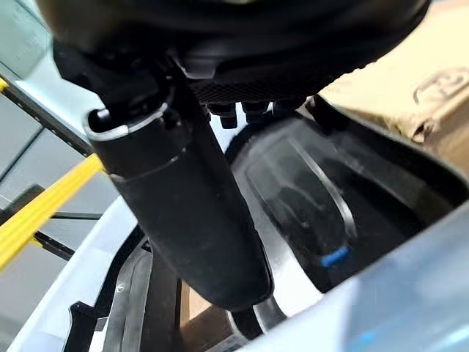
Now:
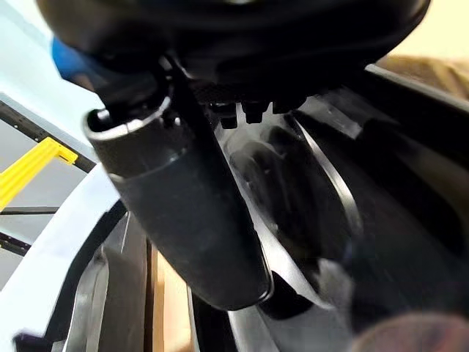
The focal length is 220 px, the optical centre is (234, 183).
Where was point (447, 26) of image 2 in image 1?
[400, 87]
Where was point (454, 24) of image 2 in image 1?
[405, 86]
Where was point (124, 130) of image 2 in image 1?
on the gripper
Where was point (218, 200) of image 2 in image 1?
on the gripper
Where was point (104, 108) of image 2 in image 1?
on the gripper
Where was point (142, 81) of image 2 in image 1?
on the gripper
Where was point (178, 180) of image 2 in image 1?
on the gripper
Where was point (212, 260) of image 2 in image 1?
on the gripper
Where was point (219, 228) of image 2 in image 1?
on the gripper
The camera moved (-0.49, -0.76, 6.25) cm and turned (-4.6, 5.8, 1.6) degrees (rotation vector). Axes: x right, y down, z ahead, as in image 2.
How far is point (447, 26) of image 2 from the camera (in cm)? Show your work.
In image 1: (400, 87)
Lens distortion: too large to triangulate
Depth by eye ~ 11.5 cm
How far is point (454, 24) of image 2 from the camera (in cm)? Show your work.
In image 1: (405, 86)
Lens distortion: too large to triangulate
Depth by eye ~ 11.2 cm
